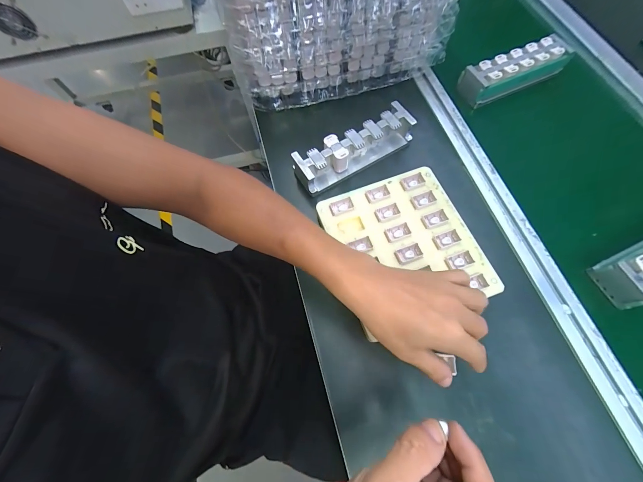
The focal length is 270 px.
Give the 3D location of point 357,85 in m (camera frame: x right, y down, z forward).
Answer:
(0.065, -0.286, 0.503)

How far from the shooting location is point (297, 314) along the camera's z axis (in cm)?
43.6

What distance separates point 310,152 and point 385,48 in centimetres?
22.8

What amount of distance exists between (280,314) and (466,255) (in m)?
0.281

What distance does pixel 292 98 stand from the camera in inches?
19.82

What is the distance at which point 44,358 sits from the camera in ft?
0.503

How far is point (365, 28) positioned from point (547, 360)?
1.674 feet

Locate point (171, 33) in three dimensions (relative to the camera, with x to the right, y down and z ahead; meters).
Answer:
(-0.376, -0.522, 0.688)

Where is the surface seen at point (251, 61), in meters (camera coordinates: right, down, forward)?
(-0.106, -0.271, 0.414)

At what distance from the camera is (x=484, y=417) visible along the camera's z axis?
0.310 meters

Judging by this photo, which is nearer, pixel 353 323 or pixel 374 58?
pixel 353 323

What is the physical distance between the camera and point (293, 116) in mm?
492

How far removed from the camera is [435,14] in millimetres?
415

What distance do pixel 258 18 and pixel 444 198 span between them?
35.6 centimetres

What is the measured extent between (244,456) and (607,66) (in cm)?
89.9

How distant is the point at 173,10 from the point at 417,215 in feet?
2.442

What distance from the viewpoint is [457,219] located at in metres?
0.371

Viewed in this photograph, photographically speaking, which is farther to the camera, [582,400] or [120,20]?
[120,20]

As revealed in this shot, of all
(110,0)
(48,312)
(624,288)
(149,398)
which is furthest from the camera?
(110,0)

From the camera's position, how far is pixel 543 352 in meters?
0.332

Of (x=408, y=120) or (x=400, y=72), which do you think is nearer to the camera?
(x=408, y=120)

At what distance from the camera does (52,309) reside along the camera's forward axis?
0.158 meters

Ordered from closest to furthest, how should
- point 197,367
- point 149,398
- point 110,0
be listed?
1. point 149,398
2. point 197,367
3. point 110,0
